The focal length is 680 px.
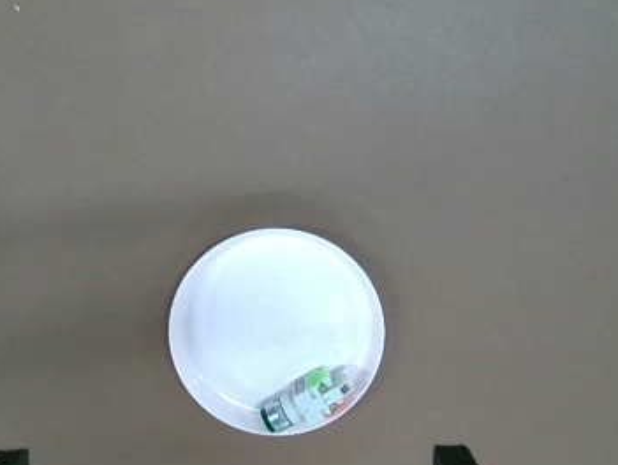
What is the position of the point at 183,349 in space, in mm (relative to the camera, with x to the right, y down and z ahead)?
(-110, 102, 594)

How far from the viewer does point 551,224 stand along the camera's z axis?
592 millimetres

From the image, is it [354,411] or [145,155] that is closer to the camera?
[145,155]

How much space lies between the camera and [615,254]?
599 mm

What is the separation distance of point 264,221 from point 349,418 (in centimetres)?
19.5

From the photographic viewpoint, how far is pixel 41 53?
553mm

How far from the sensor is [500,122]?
1.887 ft

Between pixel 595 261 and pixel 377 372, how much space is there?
21.2 cm

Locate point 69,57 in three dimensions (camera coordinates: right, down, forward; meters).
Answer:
(-0.200, -0.146, 0.554)

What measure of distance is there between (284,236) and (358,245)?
65 millimetres

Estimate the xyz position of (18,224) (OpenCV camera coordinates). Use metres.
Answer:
(-0.252, -0.007, 0.578)

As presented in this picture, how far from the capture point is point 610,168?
585 mm

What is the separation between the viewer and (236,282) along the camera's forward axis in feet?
1.94

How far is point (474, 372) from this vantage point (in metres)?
0.61

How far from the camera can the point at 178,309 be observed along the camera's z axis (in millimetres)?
583

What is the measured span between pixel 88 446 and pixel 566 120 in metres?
0.51

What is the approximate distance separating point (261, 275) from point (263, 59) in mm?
183

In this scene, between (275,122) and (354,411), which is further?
(354,411)

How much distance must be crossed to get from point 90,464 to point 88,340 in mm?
118

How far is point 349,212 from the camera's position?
585mm
